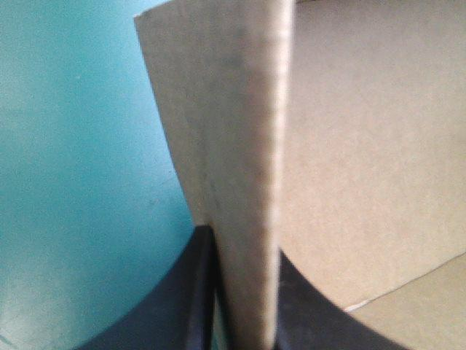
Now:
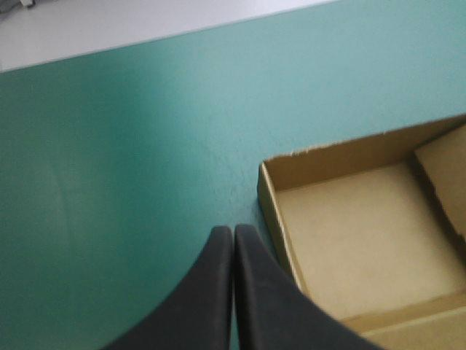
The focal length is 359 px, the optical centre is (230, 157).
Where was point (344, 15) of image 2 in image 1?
out of view
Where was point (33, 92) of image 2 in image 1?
out of view
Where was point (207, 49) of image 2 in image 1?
out of view
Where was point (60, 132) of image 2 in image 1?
out of view
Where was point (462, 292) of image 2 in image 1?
out of view
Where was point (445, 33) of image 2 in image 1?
out of view
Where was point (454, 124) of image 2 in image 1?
out of view
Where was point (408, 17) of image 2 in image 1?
out of view
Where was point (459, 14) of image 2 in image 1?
out of view
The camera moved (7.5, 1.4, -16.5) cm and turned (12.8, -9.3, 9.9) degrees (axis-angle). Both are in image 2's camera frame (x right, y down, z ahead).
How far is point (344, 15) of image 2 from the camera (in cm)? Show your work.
Match in image 1: out of view, so can't triangulate
Estimated depth ~ 64.5 cm
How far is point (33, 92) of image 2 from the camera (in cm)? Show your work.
Match in image 1: out of view, so can't triangulate
Estimated depth ~ 60.1 cm
